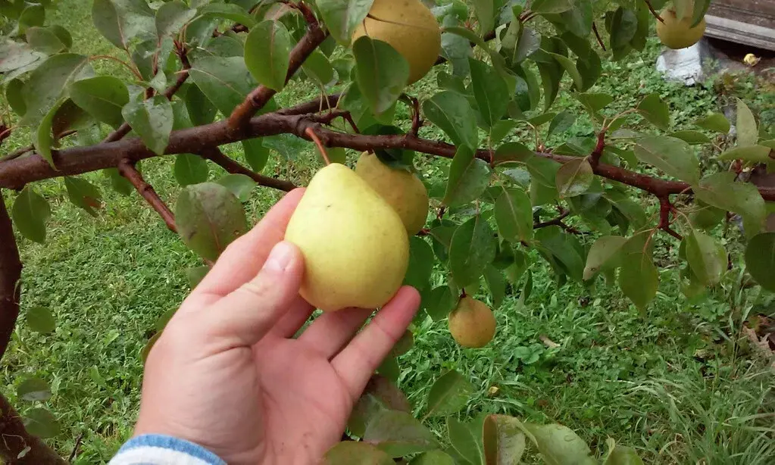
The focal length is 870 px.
Question: What depth does the camera see the thin twig seen at (244,170) at in centimetres? Reply in plain English.
Answer: 64.5 cm from the camera.

Question: From where this photo was taken, how far away is the yellow pear seen at (347,241) in centimetres? Reply in plain English.
Answer: I'd estimate 49.1 cm.

Question: From the green leaf seen at (209,219), how far is the point at (328,248) in centimetres? Reply in plain English.
Answer: That's roughly 7.1 cm.

Question: How far back from the lens is the green leaf seen at (209,219) in centimetres? Reply in plain English.
Answer: Around 50.1 cm.

Question: Tell me the distance between the camera and the point at (217,288). (Unit: centimetres) Reply in plain English.
Answer: About 52.4 cm.

Question: Compute the norm of the vector from the yellow pear seen at (347,241) to the thin twig seen at (244,170). (Unit: centimetres) Reply in plain English.
Answer: Estimated: 18.3 cm.

